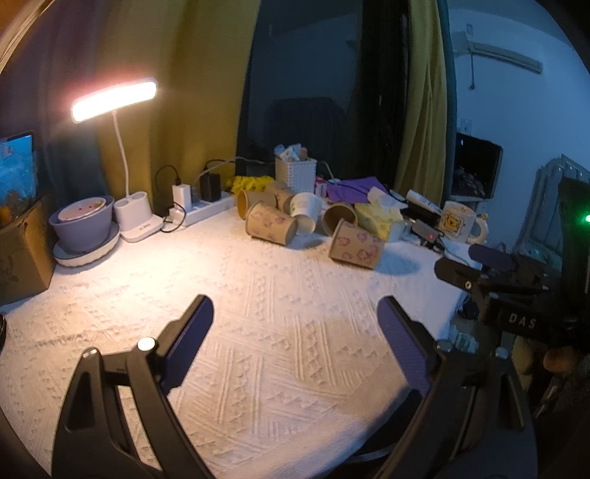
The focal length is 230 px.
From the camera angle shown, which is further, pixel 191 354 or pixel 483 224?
pixel 483 224

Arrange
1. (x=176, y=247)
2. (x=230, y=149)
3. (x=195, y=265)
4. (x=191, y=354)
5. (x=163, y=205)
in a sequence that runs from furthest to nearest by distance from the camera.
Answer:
(x=230, y=149) → (x=163, y=205) → (x=176, y=247) → (x=195, y=265) → (x=191, y=354)

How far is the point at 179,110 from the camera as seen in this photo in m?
0.420

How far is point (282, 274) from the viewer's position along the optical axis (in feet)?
1.163

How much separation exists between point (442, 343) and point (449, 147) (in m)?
1.302

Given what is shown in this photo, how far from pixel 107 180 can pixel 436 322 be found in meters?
0.685

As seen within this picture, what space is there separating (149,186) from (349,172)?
3.546ft

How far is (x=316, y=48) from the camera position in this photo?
2.341 feet

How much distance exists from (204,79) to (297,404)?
61.1cm

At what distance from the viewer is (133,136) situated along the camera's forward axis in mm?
357

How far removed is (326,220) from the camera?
1.581 feet

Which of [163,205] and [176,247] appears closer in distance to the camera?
[176,247]

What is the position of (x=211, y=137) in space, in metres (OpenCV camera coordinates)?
(-0.205, -0.252, 0.500)

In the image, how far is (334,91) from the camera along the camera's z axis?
911 mm

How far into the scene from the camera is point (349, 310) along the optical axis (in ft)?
0.955

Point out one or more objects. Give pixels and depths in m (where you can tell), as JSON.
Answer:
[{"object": "cardboard box", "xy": [22, 254]}, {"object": "lit desk lamp", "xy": [114, 97]}, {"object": "purple bowl", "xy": [83, 221]}, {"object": "white cup", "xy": [305, 212], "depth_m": 0.448}, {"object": "white textured cloth", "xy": [258, 313], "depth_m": 0.277}, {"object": "white basket", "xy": [296, 174], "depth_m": 0.624}]

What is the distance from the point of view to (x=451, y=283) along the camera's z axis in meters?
0.144

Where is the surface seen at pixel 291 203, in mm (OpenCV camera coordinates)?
(-4, -79, 500)
